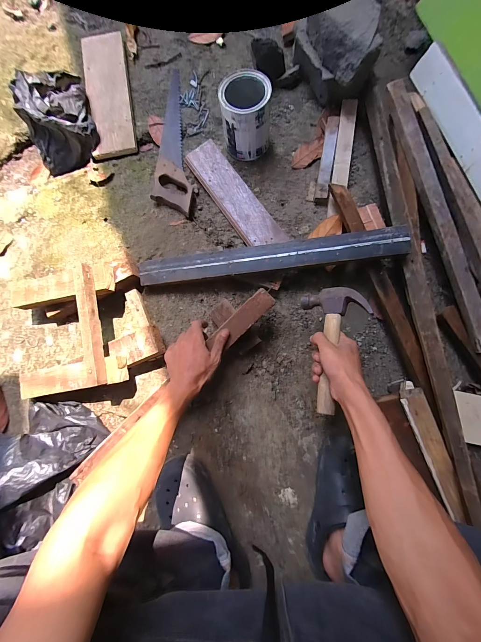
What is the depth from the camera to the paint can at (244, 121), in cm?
61.6
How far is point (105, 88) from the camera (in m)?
0.70
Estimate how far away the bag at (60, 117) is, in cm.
66.5
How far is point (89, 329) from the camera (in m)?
0.51
